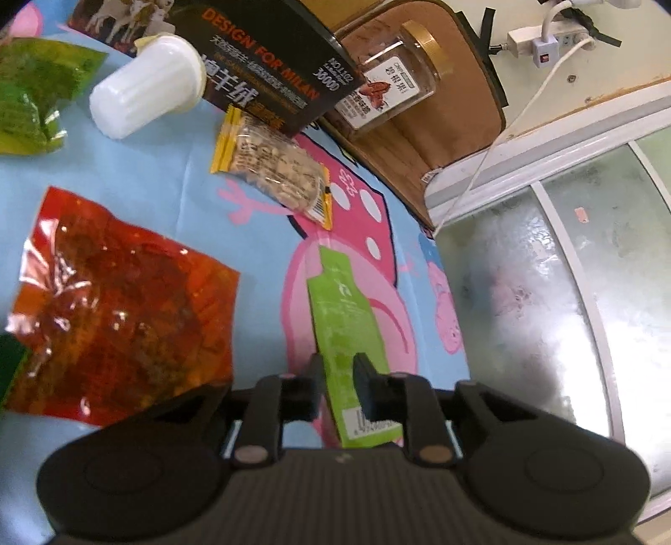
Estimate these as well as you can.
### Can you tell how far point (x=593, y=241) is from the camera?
around 41.7 cm

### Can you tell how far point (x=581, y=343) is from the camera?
around 40.3 cm

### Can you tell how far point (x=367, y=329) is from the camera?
around 20.1 cm

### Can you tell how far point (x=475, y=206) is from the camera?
around 55.4 cm

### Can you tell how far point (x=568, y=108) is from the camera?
around 43.5 cm

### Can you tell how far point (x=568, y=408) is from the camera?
around 39.2 cm

